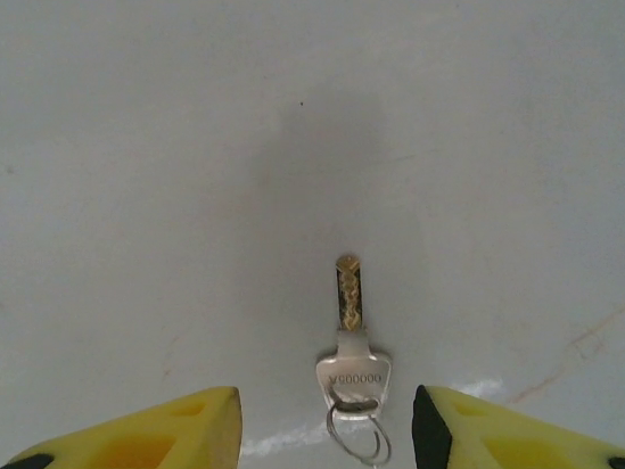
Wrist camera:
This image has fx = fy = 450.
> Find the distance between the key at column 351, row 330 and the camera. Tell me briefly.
Roughly 137 millimetres.
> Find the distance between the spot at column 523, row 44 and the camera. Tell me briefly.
Roughly 119 millimetres.
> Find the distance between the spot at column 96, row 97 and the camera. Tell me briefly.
Roughly 126 millimetres.
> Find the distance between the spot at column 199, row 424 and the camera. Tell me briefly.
Roughly 73 millimetres.
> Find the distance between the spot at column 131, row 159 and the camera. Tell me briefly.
Roughly 129 millimetres.
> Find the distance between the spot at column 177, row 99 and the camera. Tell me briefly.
Roughly 125 millimetres.
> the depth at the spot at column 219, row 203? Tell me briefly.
I'd say 131 millimetres.
